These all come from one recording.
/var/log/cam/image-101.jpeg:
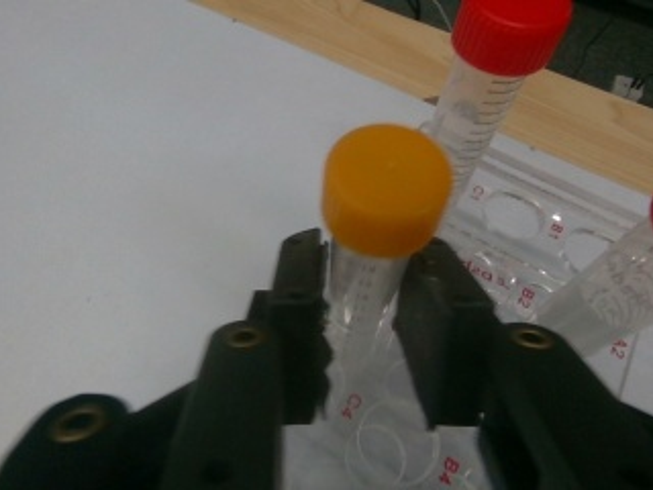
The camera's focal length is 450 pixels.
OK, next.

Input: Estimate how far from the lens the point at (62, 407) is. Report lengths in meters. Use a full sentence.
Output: The distance between the lens and the point at (62, 407) is 0.060 meters.
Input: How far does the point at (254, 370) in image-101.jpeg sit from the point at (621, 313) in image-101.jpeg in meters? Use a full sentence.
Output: Measured point to point, the point at (621, 313) in image-101.jpeg and the point at (254, 370) in image-101.jpeg are 0.073 meters apart.
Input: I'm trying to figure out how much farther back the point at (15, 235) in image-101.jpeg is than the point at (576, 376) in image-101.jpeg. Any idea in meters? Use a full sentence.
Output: Behind the point at (576, 376) in image-101.jpeg, at a greater camera distance, sits the point at (15, 235) in image-101.jpeg, by 0.137 meters.
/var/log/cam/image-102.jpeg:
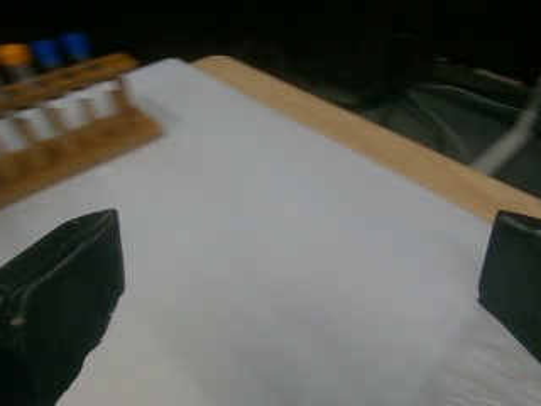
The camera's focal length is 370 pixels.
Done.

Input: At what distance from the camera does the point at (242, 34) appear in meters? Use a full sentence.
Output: The point at (242, 34) is at a depth of 1.562 meters.
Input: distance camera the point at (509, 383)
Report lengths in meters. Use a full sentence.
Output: The point at (509, 383) lies at roughly 0.237 meters from the camera.
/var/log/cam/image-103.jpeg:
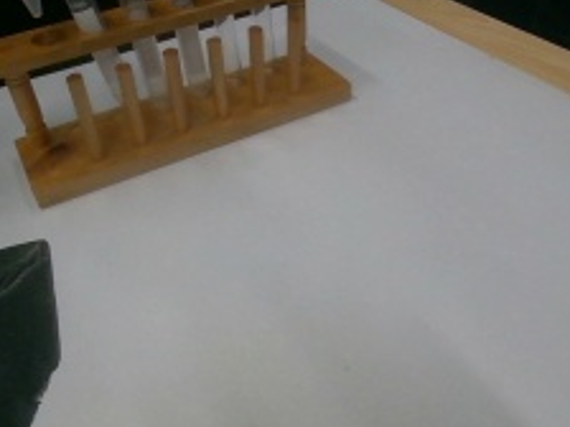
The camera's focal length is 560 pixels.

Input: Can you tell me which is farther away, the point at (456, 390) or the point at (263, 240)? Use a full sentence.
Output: Between the point at (456, 390) and the point at (263, 240), the one lying at greater depth is the point at (263, 240).
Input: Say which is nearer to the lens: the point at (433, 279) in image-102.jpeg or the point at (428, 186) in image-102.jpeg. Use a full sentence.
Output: Of the point at (433, 279) in image-102.jpeg and the point at (428, 186) in image-102.jpeg, the shallower in depth is the point at (433, 279) in image-102.jpeg.
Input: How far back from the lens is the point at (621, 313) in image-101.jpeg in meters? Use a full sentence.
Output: The camera sees the point at (621, 313) in image-101.jpeg at a depth of 0.088 meters.
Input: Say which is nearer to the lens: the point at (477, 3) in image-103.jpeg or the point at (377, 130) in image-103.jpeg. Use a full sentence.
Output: Depth-wise, of the point at (477, 3) in image-103.jpeg and the point at (377, 130) in image-103.jpeg, the nearer is the point at (377, 130) in image-103.jpeg.
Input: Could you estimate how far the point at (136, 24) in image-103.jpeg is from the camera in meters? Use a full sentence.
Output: Along the camera's viewing axis, the point at (136, 24) in image-103.jpeg is 0.351 meters out.
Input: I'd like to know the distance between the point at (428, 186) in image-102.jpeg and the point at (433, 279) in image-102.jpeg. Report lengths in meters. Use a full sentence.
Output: distance from the point at (428, 186) in image-102.jpeg to the point at (433, 279) in image-102.jpeg is roughly 0.145 meters
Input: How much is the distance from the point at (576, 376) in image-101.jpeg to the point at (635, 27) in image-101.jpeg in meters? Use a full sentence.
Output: Measured point to point, the point at (576, 376) in image-101.jpeg and the point at (635, 27) in image-101.jpeg are 1.699 meters apart.
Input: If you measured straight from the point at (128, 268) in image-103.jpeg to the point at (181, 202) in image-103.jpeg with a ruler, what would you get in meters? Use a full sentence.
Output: The real-world distance between the point at (128, 268) in image-103.jpeg and the point at (181, 202) in image-103.jpeg is approximately 0.060 meters.
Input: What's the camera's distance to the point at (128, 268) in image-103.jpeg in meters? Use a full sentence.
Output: The point at (128, 268) in image-103.jpeg sits 0.309 meters from the camera.
